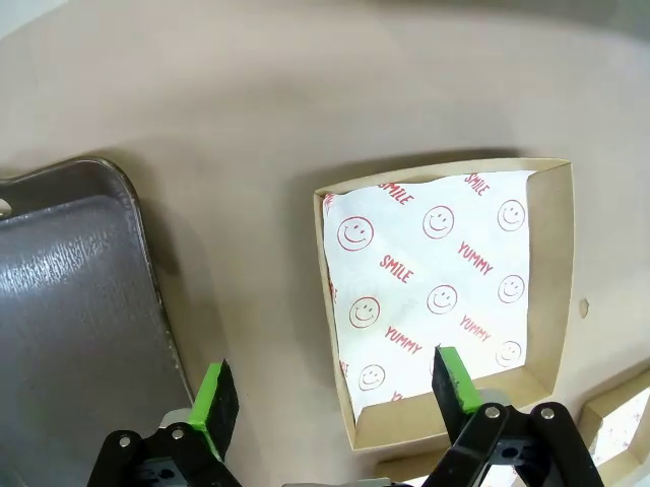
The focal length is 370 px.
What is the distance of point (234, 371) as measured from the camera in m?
0.20

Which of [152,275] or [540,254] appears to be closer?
[152,275]

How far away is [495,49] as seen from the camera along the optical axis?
0.536 ft

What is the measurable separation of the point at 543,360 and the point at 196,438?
20.3 centimetres

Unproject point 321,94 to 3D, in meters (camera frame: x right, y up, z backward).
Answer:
(-0.001, 0.074, -0.166)

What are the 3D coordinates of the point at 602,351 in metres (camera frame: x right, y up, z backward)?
(0.215, -0.080, -0.218)

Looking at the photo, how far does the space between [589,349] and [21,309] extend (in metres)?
0.40

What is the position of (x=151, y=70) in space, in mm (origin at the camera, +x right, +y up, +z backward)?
(-87, 90, -157)

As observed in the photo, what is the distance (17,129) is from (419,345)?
0.897 ft

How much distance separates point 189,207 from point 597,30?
0.28m

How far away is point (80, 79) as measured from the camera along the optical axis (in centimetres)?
15.3

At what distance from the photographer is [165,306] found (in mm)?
186

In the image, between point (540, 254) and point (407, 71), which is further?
point (540, 254)

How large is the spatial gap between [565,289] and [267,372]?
17.5 centimetres

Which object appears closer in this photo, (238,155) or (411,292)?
(238,155)

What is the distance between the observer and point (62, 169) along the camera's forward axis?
0.14 meters

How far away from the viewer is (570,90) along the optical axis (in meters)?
0.17

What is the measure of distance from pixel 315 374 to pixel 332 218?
90 millimetres

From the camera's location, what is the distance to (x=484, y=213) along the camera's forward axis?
0.18m

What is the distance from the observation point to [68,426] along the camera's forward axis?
202 millimetres

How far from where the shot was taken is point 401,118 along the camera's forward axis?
171 millimetres
